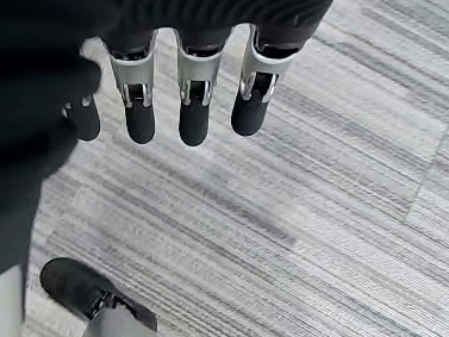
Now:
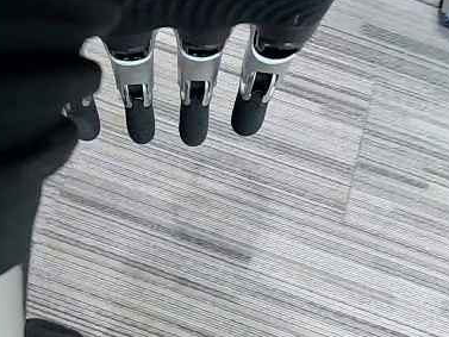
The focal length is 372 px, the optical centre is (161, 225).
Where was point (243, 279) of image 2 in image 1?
[283, 260]
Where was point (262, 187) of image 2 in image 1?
[323, 168]
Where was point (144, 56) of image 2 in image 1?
on the gripper
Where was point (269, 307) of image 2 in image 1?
[305, 294]
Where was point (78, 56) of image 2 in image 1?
on the gripper
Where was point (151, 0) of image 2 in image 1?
on the gripper
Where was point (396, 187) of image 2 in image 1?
out of view
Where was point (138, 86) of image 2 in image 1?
on the gripper
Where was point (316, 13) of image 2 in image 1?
on the gripper
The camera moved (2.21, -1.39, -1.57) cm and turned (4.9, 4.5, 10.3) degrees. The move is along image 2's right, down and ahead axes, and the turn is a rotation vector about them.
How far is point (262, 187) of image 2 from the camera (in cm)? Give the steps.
Same point in image 1: (323, 168)
Lens distortion: small
With the camera's turn undone = (323, 168) rotated by (-4.9, -4.5, -10.3) degrees = (278, 177)
Disparity in x = 278 − 262 = 16 px
Pixels from centre = 278 − 161 = 117 px
Depth = (focal length × move right − pixels from centre × move ahead) / disparity = (372 × 2.21 − 117 × (-1.57)) / 16 = (822.12 − (-183.69)) / 16 = 1005.81 / 16 = 62.9 cm
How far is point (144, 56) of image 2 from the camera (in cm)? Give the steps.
Same point in image 1: it moves with the camera, so can't triangulate
Estimated depth ≈ 14.6 cm
